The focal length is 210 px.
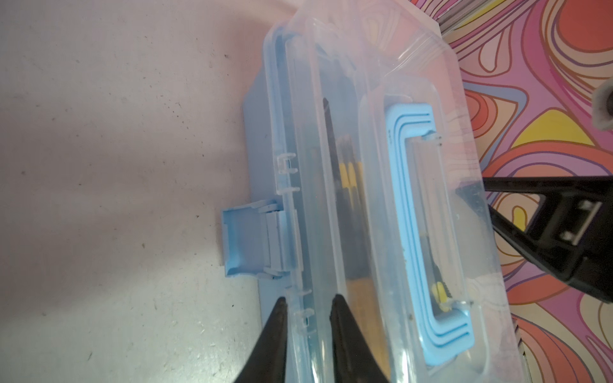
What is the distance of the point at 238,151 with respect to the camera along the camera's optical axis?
186 mm

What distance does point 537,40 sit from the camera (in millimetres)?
459

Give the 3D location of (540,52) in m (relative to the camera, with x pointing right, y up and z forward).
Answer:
(0.498, 0.272, 0.457)

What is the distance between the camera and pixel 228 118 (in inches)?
7.28

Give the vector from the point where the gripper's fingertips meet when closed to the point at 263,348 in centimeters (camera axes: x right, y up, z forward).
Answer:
(-1.3, 0.5, -2.9)

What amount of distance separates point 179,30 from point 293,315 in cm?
21.5

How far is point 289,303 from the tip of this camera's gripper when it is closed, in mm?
9

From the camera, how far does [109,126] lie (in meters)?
0.140

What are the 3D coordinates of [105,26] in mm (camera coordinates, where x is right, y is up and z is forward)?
(-140, 104, 146)

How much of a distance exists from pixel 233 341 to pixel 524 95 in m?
0.701

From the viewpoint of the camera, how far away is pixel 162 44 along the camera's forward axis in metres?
0.165

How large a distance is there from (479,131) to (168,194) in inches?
27.17

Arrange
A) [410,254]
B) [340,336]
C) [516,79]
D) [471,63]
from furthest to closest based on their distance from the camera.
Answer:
[471,63], [516,79], [410,254], [340,336]

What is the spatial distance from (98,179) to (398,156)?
0.180 m

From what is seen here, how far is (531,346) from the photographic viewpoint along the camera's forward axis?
0.513m

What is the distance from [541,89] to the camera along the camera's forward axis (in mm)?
461

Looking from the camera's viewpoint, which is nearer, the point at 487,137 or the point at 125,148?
the point at 125,148

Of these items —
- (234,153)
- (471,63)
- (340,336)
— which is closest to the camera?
(340,336)

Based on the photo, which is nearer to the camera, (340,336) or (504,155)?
(340,336)

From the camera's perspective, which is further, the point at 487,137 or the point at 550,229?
the point at 487,137

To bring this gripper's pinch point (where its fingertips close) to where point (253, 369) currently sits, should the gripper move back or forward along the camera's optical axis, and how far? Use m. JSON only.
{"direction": "back", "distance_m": 0.035}

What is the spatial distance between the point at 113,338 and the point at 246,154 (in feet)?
0.463

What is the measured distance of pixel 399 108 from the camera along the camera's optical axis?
119mm

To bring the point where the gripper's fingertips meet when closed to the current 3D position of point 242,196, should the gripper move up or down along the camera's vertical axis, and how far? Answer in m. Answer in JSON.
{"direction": "up", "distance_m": 0.044}

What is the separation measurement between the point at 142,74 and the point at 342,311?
19.4 centimetres

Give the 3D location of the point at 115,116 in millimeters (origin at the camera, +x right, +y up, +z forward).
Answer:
(-129, 44, 142)

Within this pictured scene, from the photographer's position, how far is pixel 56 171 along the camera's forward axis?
123 millimetres
